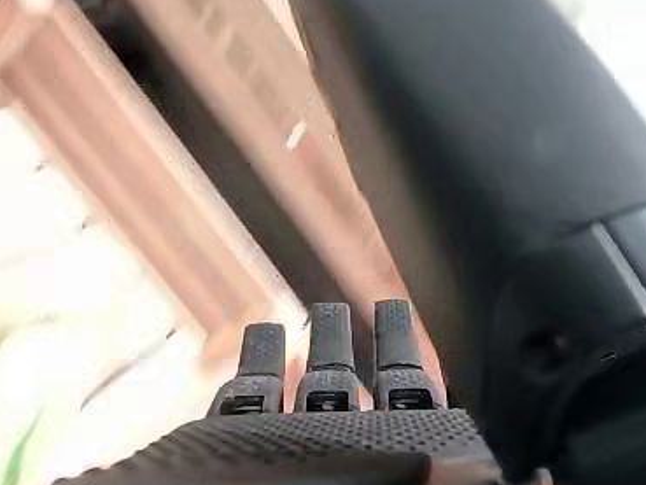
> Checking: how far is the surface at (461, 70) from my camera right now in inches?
2.5 inches.
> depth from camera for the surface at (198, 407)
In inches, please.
21.8 inches.
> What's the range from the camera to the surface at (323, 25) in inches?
3.3 inches.
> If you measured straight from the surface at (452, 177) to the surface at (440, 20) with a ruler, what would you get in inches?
1.0 inches.
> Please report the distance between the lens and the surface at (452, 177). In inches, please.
2.3 inches.
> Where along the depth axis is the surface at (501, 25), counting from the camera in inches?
2.6 inches.
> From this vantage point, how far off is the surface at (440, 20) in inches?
2.8 inches.
